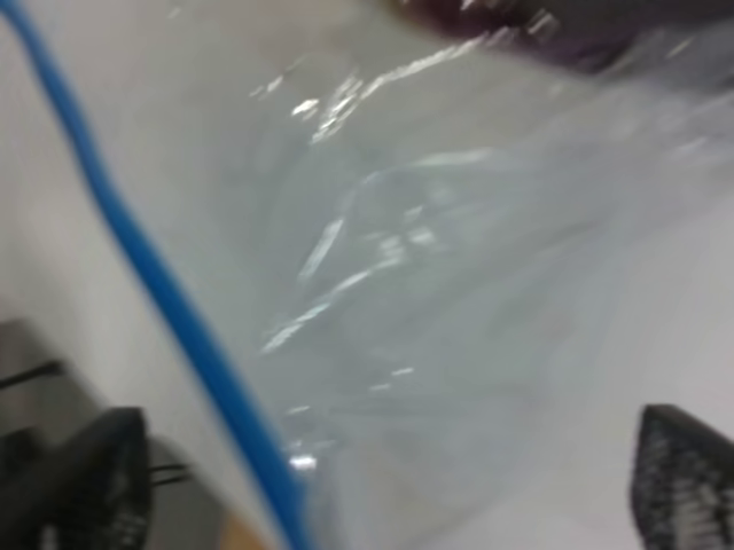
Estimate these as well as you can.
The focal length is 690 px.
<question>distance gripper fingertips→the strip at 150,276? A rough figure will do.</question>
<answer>about 0.32 m</answer>
